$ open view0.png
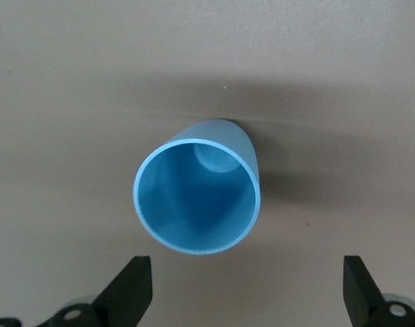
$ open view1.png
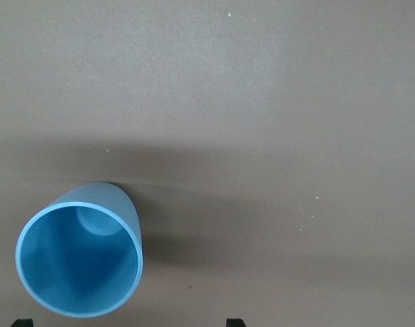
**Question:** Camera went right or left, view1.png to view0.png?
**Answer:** left

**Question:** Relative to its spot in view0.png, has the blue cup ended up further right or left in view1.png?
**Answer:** left

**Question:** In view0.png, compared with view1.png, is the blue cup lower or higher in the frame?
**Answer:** higher

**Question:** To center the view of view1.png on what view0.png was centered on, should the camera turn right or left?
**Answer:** left

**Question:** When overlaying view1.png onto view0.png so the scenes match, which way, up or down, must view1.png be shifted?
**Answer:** up

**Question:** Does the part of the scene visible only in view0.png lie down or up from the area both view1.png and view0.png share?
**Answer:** down

